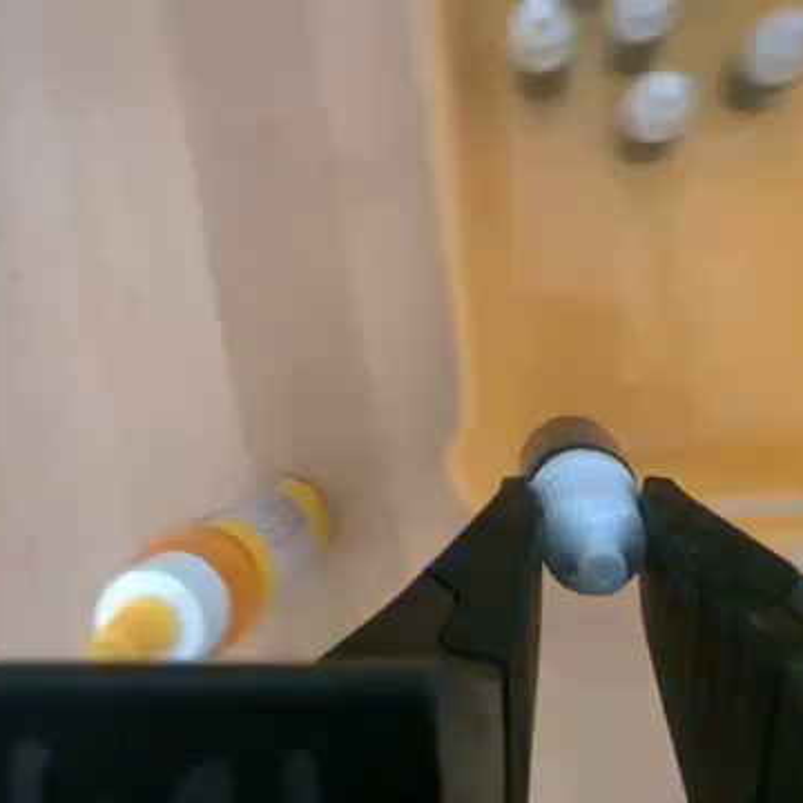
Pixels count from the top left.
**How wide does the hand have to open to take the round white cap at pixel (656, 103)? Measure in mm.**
21 mm.

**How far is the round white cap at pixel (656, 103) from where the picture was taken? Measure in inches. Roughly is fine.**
8 in.

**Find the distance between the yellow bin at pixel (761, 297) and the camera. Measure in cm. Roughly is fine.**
24 cm.

